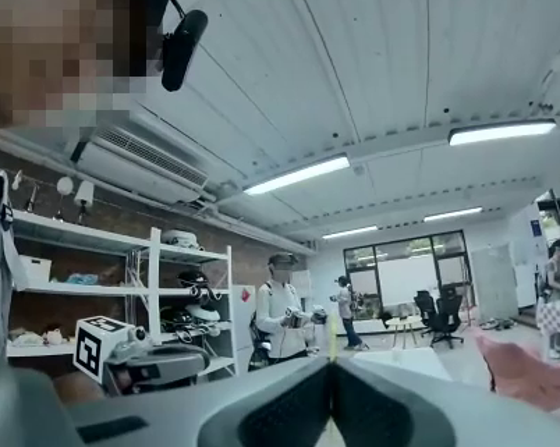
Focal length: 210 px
Could you tell me how far apart the spot at (x=190, y=302) and the spot at (x=489, y=107) really are?
Answer:
I'd say 3.87 m.
The spot at (x=337, y=56) — depth?
Answer:
Estimated at 1.25 m.
Compute the depth of the spot at (x=499, y=102) in camera coordinates.
Answer:
Maybe 1.16 m.
